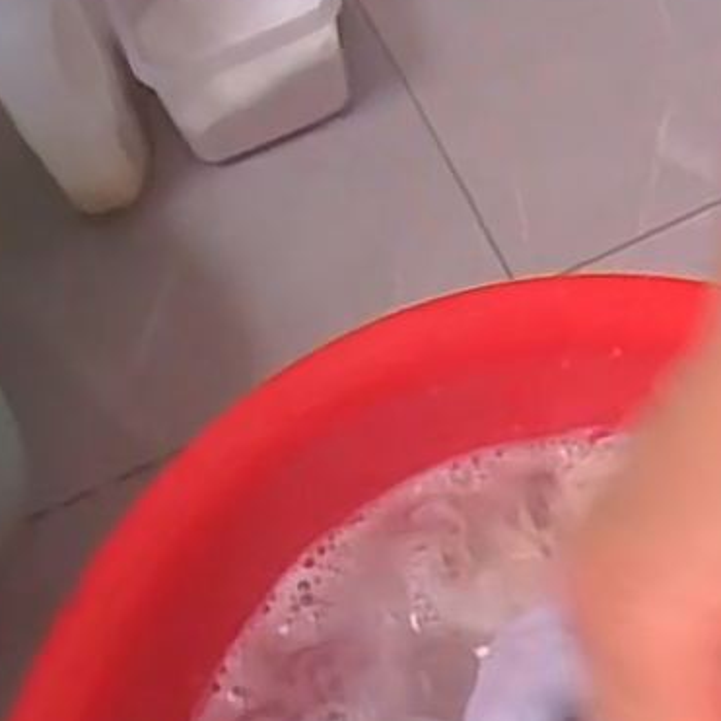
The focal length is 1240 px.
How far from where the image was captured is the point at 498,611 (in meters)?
0.466

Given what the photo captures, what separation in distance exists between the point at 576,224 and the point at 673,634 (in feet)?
1.179

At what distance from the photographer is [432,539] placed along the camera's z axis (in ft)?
1.572

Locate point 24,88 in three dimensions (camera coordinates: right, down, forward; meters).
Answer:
(-0.138, -0.112, 0.516)

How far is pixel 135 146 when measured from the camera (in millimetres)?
579

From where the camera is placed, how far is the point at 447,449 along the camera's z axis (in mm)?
477

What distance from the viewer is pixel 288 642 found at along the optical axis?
47.2 centimetres

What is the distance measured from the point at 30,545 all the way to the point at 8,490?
2.7 cm

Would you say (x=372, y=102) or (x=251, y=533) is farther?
(x=372, y=102)

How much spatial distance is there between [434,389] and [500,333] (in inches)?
1.27

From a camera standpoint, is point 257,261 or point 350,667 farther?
point 257,261

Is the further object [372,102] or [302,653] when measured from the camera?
[372,102]

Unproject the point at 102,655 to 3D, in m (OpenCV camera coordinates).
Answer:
(-0.085, 0.097, 0.434)

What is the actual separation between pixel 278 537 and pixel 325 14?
9.33 inches

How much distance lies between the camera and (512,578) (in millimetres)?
469

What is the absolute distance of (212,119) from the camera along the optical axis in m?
0.581

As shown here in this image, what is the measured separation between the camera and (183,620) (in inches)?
17.68

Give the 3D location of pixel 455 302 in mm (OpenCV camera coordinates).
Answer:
(35, -21, 446)

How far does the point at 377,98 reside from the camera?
62.6cm

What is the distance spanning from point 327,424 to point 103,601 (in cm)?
9.5

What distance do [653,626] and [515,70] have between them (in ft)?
1.426
